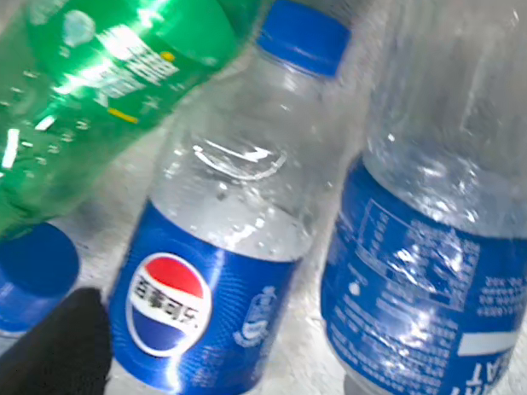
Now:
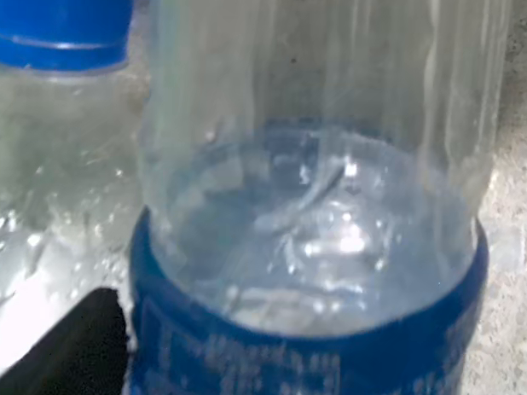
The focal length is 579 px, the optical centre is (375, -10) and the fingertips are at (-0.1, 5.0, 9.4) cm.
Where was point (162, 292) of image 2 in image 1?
[380, 195]
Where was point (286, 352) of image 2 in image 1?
[452, 236]
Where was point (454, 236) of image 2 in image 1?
out of view
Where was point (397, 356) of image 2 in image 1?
[505, 259]
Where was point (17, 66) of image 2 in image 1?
[284, 64]
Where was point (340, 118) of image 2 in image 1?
[488, 125]
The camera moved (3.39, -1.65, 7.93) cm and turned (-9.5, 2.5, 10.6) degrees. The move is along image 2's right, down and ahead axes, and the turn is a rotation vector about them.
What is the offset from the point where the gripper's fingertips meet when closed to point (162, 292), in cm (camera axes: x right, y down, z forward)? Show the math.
Same point in image 1: (380, 195)
Lens distortion: small
With the camera's turn undone = (380, 195) rotated by (9.5, -2.5, -10.6) degrees = (383, 91)
Disparity in x = 383 - 162 = 221 px
Pixels from centre = 383 - 375 = 8 px
Depth = (focal length * move right - pixels from centre * move ahead) / disparity = (579 * 3.39 - 8 * 7.93) / 221 = (1962.81 - 63.44) / 221 = 1899.37 / 221 = 8.6 cm
Right of the camera ~ -3.2 cm
Down from the camera ~ 4.2 cm
From the fingertips = (right, down, depth) - fingertips = (-3.2, 4.2, 8.6) - (-0.1, 5.0, 9.4) = (-3.1, -0.8, -0.8) cm
Is that point where the fingertips would close? maybe
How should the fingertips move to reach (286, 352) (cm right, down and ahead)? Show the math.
Same point in image 1: (452, 236)
Lens distortion: small
With the camera's turn undone = (452, 236) rotated by (9.5, -2.5, -10.6) degrees = (456, 114)
Disparity in y = 114 - 352 = -238 px
Pixels from centre = 114 - (-10) = 124 px
Depth = (focal length * move down - pixels from centre * move ahead) / disparity = (579 * (-1.65) - 124 * 7.93) / (-238) = (-955.35 - 983.32) / (-238) = -1938.67 / (-238) = 8.1 cm
Right of the camera ~ -1.3 cm
Down from the camera ~ 4.8 cm
From the fingertips = (right, down, depth) - fingertips = (-1.3, 4.8, 8.1) - (-0.1, 5.0, 9.4) = (-1.2, -0.2, -1.3) cm
Is that point where the fingertips would close? yes
